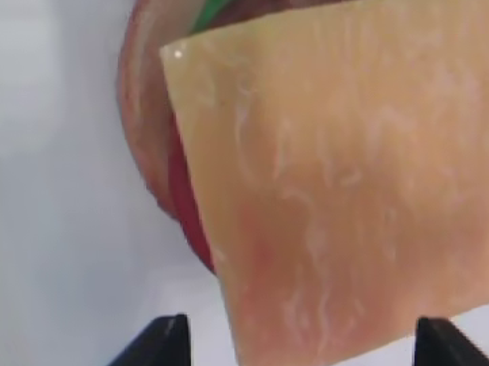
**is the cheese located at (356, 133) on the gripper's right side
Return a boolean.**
true

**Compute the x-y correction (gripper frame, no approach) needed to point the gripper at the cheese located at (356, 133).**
right 0.012 metres, then up 0.027 metres

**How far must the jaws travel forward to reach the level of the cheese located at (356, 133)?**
approx. 0.042 metres

